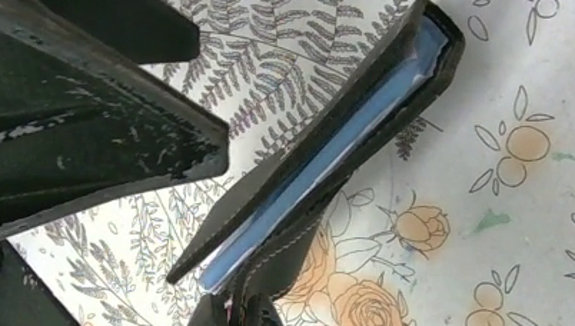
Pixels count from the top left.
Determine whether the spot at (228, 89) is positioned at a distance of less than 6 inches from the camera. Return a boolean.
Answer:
false
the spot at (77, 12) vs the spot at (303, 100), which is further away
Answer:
the spot at (303, 100)
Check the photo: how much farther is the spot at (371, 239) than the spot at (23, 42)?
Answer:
4.0 inches
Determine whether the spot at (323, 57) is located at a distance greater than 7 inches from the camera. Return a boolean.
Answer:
true
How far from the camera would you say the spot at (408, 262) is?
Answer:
8.8 inches
